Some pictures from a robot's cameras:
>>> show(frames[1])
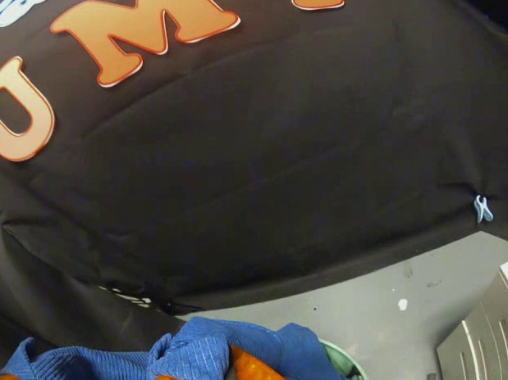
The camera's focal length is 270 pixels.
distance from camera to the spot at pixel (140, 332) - 867 mm
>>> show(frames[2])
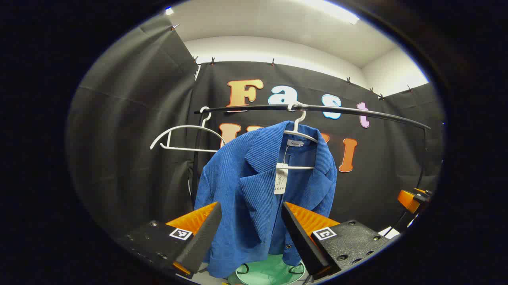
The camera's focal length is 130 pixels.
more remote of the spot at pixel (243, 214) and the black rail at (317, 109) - the black rail at (317, 109)
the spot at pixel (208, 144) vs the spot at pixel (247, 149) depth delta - 676 mm
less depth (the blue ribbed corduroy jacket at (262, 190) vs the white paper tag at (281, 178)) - the blue ribbed corduroy jacket
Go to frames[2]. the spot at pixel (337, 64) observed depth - 980 mm
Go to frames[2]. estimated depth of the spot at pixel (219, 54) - 931 mm
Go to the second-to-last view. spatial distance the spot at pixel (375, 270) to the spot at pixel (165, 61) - 1097 mm
